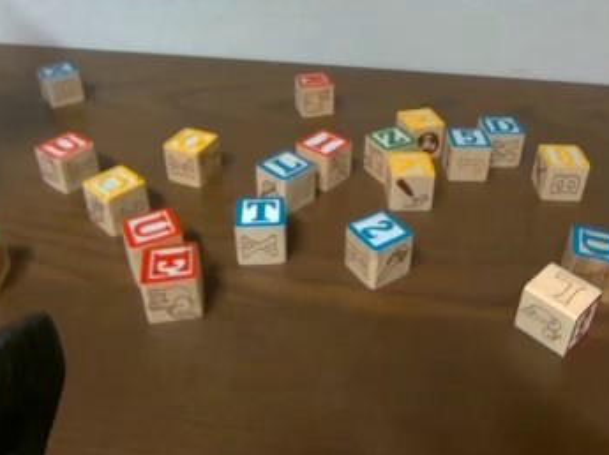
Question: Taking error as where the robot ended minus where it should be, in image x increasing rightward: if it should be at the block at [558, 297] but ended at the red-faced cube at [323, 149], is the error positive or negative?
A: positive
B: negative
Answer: B: negative

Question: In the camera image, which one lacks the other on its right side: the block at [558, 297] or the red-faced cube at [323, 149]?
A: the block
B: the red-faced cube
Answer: A: the block

